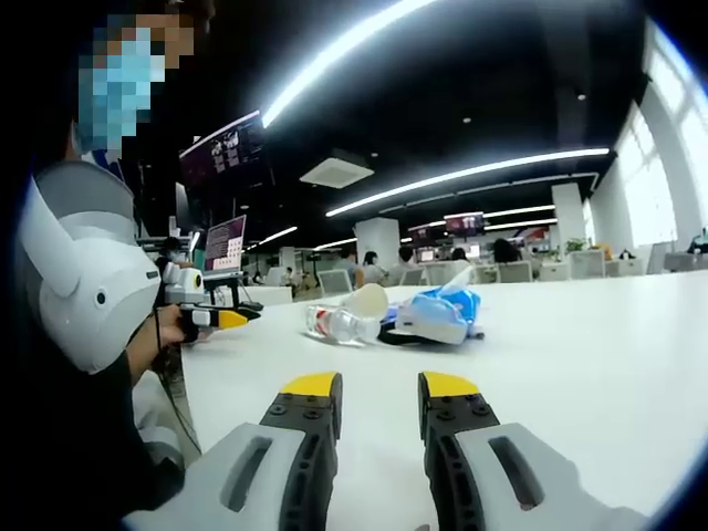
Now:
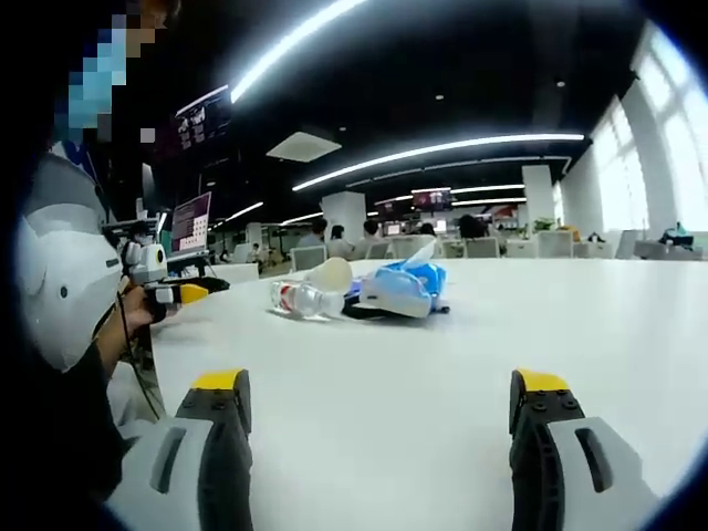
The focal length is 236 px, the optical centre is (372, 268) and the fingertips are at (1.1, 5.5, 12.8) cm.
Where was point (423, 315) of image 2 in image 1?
[458, 342]
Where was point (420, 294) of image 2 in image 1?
[456, 321]
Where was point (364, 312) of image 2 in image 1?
[400, 338]
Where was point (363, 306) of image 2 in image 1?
[399, 333]
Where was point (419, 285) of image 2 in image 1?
[454, 311]
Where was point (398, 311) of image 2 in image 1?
[434, 337]
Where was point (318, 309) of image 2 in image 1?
[353, 334]
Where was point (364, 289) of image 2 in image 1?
[400, 315]
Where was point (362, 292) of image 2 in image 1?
[398, 319]
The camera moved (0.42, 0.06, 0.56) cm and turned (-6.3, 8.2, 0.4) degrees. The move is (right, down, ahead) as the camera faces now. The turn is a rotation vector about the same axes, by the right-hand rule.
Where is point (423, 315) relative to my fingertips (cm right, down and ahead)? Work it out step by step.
Match in image 1: (458, 342)
Lens distortion: small
Corrected for the turn = (458, 342) rotated by (6.3, -8.2, -0.4) degrees = (420, 312)
Parallax in x = 420 - 423 = -3 px, too small to triangulate
Depth ≈ 29.9 cm
Right of the camera ≈ 6.6 cm
Down from the camera ≈ 6.2 cm
From the fingertips = (right, down, depth) - fingertips = (6.6, 6.2, 29.9) - (1.1, 5.5, 12.8) = (5.5, 0.7, 17.1) cm
Between the fingers? no
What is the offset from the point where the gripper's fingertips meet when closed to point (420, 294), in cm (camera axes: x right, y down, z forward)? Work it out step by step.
Match in image 1: (456, 321)
Lens distortion: small
Corrected for the turn = (456, 321) rotated by (6.3, -8.2, -0.4) degrees = (419, 292)
Parallax in y = 292 - 294 = -2 px, too small to triangulate
Depth ≈ 30.0 cm
Right of the camera ≈ 6.3 cm
Down from the camera ≈ 3.4 cm
From the fingertips = (right, down, depth) - fingertips = (6.3, 3.4, 30.0) - (1.1, 5.5, 12.8) = (5.2, -2.1, 17.2) cm
Between the fingers? no
